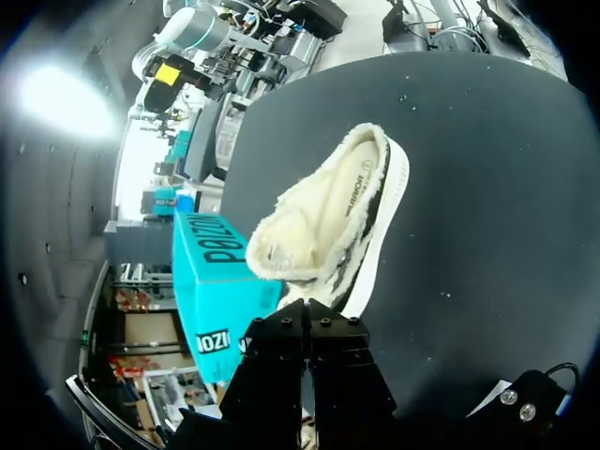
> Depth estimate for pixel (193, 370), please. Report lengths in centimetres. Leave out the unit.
149.6
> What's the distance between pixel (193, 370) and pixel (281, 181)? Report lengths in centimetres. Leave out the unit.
230.1
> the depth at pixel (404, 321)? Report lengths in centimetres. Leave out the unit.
18.6
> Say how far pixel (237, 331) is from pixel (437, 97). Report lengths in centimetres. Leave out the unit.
46.5
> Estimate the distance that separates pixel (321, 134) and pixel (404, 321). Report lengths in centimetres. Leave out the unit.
29.5
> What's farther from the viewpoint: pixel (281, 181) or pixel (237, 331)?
pixel (281, 181)
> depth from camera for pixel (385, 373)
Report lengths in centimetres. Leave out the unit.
18.8
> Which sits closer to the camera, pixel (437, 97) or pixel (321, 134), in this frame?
pixel (437, 97)
